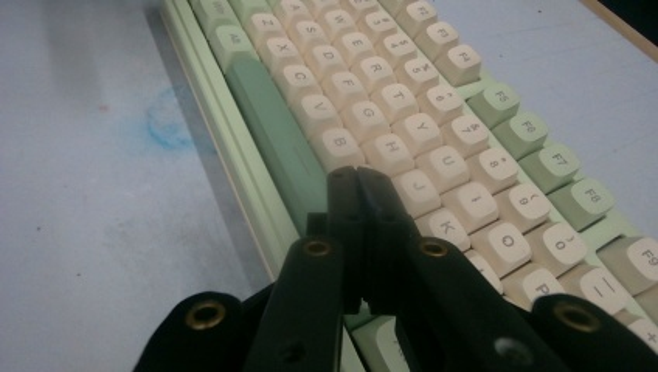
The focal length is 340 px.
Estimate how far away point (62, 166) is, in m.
0.132
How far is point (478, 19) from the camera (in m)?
0.273
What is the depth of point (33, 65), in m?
0.154
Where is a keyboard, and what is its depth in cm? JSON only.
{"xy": [337, 82], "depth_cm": 14.8}
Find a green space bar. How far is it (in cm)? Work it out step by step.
Position in the image: (286, 152)
Opposite edges: (260, 151), (300, 131)
Span in the image = √((300 − 260)² + (151 − 131)²) = 45 px
Physical span ≈ 1.7 cm
Depth = focal length × physical span / span in the image = 340 × 1.7 / 45 = 12.8 cm
